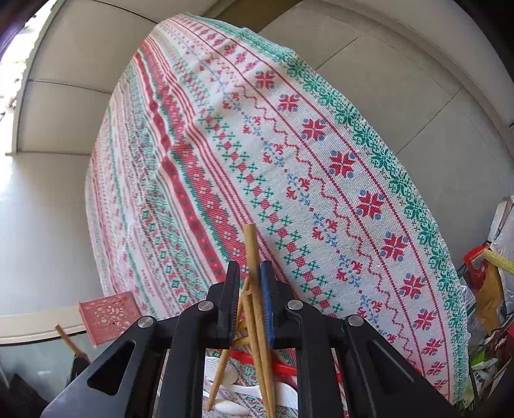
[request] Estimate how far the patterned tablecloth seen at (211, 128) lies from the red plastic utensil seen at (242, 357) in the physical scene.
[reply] 20.9 cm
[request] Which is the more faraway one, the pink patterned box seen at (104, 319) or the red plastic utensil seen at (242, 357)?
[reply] the pink patterned box
